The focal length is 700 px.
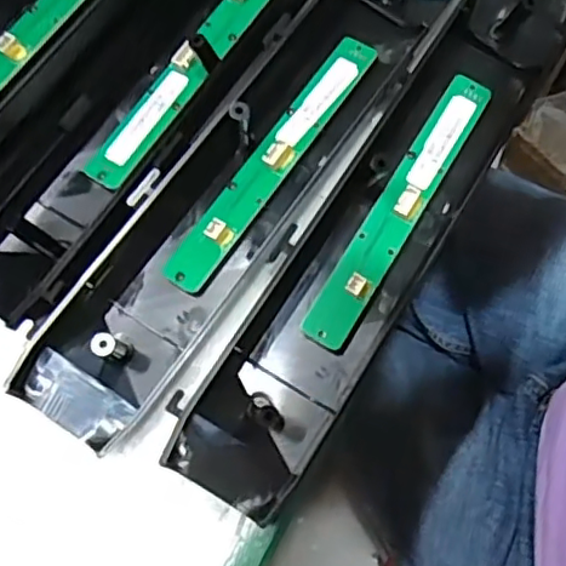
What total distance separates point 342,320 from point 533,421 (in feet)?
0.775

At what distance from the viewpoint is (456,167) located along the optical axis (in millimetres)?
303

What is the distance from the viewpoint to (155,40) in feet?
1.088

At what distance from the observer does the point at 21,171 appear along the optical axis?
31.1 centimetres

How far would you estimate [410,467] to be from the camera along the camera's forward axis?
45.9 cm

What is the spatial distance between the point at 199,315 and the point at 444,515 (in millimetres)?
236

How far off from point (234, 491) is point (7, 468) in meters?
0.093

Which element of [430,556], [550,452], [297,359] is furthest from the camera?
[430,556]

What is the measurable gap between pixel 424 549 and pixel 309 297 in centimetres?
23.9

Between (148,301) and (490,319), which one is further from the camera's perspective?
(490,319)

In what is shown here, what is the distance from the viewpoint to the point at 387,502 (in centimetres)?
48.9

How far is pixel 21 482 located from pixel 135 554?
5.4 cm

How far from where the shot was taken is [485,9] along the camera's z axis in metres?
0.317

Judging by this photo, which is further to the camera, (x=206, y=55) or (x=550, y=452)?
(x=550, y=452)

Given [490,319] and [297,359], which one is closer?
[297,359]

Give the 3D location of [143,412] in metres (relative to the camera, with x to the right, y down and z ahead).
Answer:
(-0.053, 0.050, 0.286)

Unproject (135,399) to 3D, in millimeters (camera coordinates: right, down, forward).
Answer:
(-57, 45, 290)

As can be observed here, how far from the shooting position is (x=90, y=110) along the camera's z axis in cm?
31.8

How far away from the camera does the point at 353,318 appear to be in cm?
28.5

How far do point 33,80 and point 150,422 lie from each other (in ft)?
0.497

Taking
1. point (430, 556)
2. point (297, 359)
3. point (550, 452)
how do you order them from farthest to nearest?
point (430, 556), point (550, 452), point (297, 359)

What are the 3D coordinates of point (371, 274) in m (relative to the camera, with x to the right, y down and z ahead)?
(0.038, -0.004, 0.289)

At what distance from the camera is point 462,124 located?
11.94 inches
